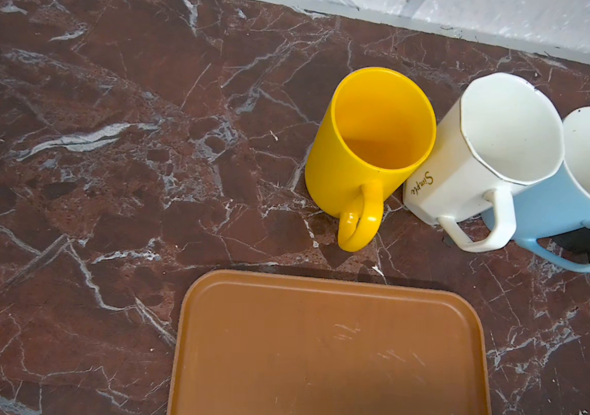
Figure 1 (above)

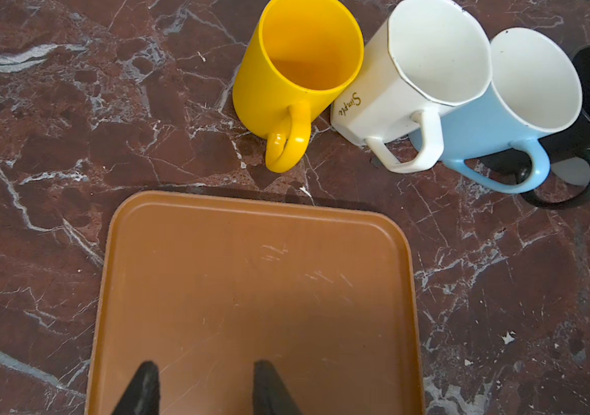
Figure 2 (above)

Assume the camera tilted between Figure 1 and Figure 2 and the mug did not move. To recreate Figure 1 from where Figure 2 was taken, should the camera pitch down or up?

Up

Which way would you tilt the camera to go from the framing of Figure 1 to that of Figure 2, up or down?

Down

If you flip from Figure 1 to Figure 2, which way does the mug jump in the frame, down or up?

Up

